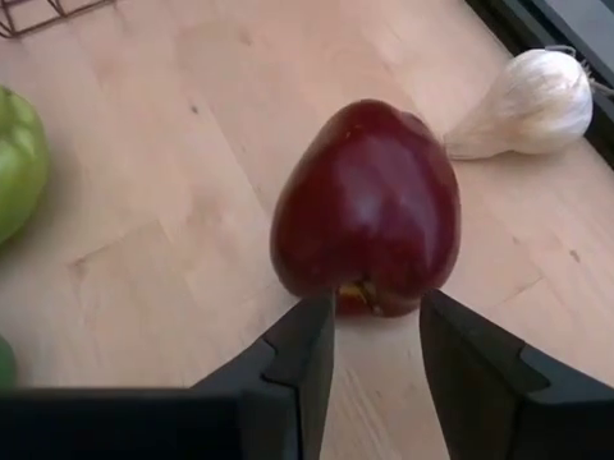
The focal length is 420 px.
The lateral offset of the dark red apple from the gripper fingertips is 0.3 cm to the left.
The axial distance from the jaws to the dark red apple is 3.3 cm.
